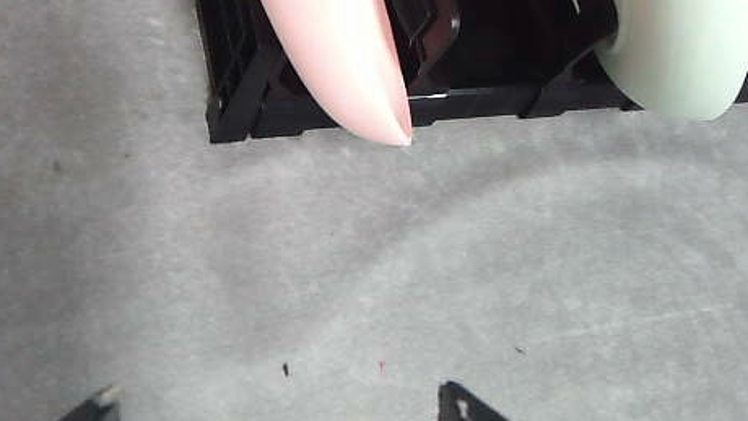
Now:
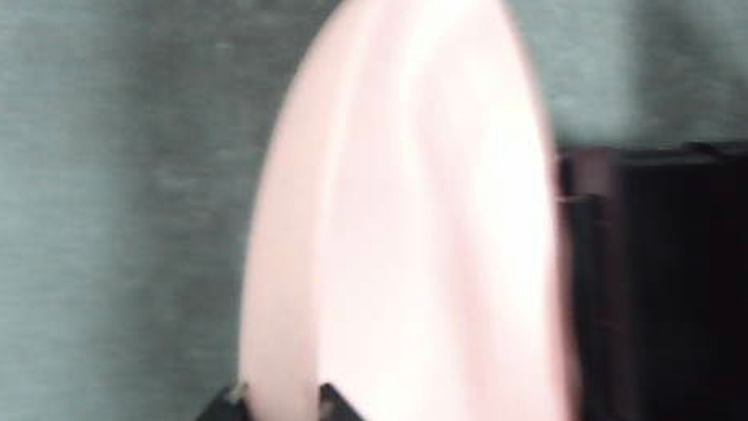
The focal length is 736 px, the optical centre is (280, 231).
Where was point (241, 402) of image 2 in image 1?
on the gripper
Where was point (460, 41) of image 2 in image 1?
out of view
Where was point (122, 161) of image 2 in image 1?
out of view
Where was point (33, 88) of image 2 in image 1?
out of view
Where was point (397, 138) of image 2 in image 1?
out of view
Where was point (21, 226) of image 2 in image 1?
out of view
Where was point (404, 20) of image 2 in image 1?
out of view
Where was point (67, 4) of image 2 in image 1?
out of view
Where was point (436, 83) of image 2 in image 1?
out of view
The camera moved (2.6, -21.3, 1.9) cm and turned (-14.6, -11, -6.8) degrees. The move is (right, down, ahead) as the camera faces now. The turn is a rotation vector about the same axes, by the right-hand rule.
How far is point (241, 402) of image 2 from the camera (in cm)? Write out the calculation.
In image 1: it moves with the camera, so can't triangulate
Depth: about 11.4 cm
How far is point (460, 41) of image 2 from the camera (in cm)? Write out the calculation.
In image 1: out of view, so can't triangulate
Depth: about 22.4 cm
